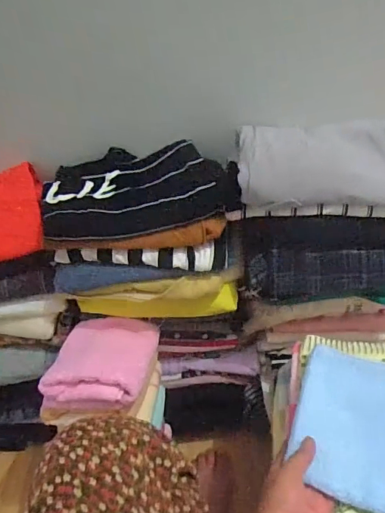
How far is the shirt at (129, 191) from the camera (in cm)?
58.5
